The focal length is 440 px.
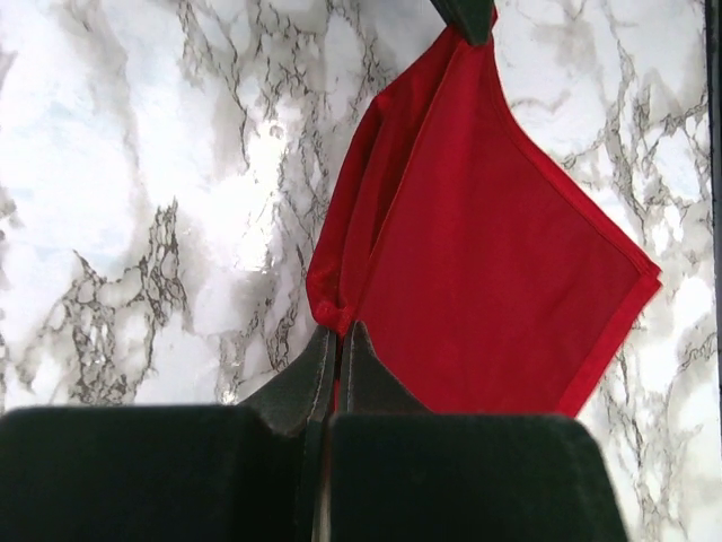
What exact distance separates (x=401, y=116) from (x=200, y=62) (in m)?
0.127

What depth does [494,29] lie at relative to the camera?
1.031ft

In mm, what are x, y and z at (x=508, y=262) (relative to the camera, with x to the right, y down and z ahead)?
(89, -8, 271)

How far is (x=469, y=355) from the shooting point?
0.848ft

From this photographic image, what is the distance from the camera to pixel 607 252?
0.290 meters

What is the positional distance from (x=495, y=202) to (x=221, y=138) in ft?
0.561

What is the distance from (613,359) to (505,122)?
0.567ft

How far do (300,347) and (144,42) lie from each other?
204 mm

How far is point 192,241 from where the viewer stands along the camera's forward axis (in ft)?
0.819

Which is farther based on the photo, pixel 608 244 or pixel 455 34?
pixel 608 244

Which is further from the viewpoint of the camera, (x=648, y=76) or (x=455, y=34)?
(x=648, y=76)

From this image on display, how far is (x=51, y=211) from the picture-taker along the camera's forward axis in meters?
0.237

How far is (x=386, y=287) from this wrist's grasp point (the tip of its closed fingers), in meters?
0.097

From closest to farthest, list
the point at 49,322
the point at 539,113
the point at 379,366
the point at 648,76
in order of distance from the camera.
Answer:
1. the point at 379,366
2. the point at 49,322
3. the point at 539,113
4. the point at 648,76

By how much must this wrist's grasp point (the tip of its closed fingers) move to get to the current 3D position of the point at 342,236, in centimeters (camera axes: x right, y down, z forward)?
(-0.5, -4.1, 9.4)

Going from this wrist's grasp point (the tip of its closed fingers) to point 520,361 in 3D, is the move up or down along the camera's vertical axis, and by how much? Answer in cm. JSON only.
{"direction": "down", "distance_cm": 3.3}

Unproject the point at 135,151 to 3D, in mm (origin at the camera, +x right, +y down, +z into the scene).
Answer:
(-130, -71, 251)

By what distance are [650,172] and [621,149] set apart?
0.028m

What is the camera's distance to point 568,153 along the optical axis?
1.022 feet

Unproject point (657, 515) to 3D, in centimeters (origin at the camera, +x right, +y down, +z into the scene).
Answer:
(19.1, 15.6, 28.5)

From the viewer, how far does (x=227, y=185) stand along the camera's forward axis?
0.848 feet

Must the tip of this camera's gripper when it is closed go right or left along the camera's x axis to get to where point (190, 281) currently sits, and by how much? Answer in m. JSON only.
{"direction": "left", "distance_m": 0.091}

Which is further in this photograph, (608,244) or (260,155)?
(608,244)

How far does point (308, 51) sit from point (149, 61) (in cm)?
9.6

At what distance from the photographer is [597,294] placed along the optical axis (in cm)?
28.4

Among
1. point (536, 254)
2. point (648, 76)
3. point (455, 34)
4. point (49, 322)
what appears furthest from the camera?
point (648, 76)

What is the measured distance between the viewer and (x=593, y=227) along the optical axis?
290 mm
